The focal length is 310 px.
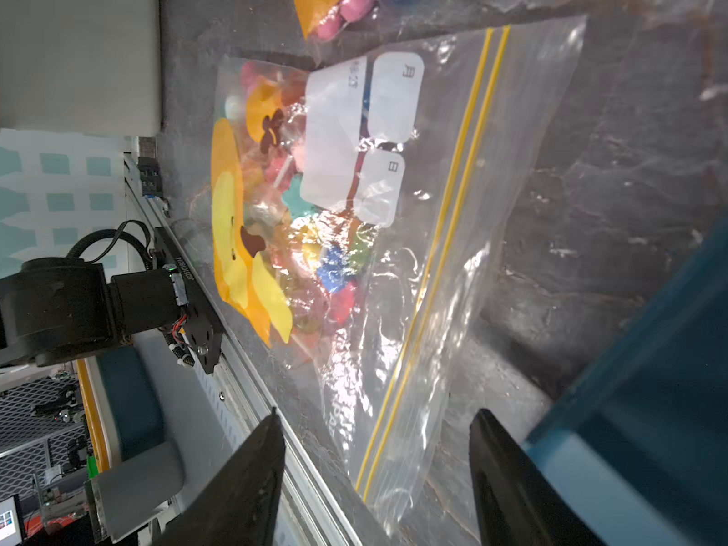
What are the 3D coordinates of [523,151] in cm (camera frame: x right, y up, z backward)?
(5.4, 3.8, -10.0)

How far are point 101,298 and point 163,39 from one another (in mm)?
254

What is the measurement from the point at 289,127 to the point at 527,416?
152mm

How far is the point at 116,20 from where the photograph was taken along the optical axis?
0.291 m

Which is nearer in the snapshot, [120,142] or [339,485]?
[339,485]

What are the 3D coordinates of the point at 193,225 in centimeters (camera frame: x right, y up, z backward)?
(-18.4, 4.9, -33.6)

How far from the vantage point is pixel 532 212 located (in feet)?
0.331

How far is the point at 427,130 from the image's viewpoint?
4.71 inches

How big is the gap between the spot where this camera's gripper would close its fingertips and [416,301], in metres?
0.057

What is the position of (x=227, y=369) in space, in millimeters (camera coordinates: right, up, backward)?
(-143, -94, -328)

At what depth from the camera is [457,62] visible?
109 mm

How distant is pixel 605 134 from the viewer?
0.084 metres

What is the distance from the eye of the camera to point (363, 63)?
116 mm

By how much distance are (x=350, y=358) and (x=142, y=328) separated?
0.938ft

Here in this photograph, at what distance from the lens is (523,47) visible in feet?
0.311

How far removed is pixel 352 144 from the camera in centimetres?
13.0

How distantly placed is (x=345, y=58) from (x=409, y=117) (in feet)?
0.181

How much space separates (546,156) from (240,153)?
0.500 ft

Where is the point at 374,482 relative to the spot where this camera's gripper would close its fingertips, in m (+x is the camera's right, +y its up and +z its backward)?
(0.002, -0.063, -0.079)

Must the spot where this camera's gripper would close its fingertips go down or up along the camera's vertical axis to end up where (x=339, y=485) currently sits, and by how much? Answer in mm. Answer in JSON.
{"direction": "down", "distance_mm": 83}

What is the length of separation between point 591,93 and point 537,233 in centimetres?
4.0

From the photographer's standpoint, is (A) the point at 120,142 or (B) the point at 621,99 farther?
(A) the point at 120,142

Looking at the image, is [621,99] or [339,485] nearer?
[621,99]

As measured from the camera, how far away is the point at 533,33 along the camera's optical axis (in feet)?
0.303

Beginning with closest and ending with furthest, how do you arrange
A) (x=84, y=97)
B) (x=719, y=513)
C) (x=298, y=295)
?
(x=719, y=513)
(x=298, y=295)
(x=84, y=97)

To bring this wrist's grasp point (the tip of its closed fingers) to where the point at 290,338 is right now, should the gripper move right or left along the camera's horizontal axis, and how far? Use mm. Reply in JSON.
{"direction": "left", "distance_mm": 48}

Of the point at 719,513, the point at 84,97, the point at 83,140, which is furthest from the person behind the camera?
the point at 83,140
